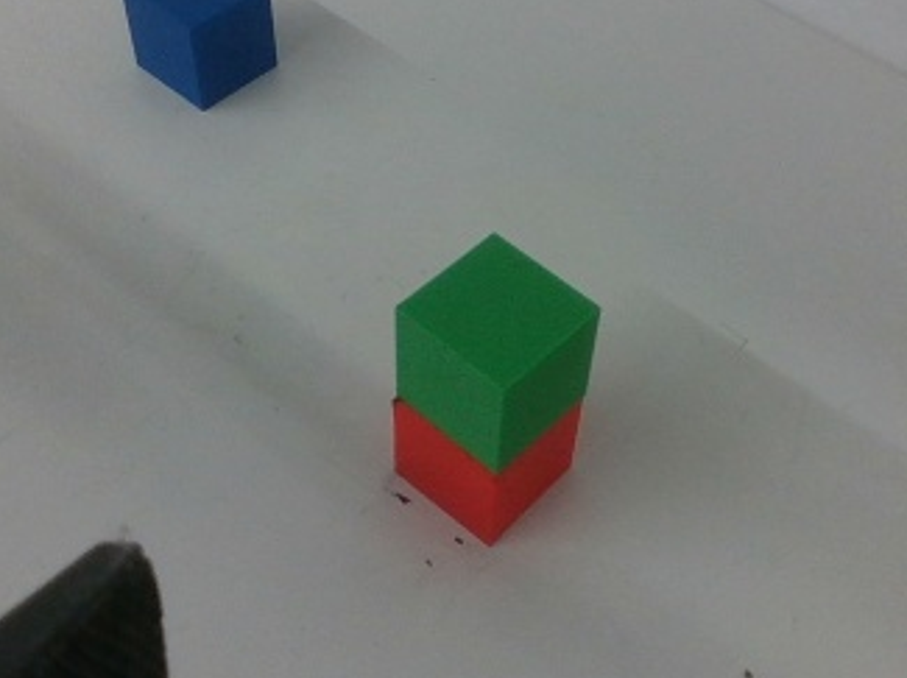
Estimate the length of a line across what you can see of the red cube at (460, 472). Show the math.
Real span ≈ 6.5 cm
Edge pixels: (396, 472), (561, 474)
Span in pixels = √((561 - 396)² + (474 - 472)²) = 165 px
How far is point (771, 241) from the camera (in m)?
0.608
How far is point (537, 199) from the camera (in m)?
0.614
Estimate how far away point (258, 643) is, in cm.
45.6
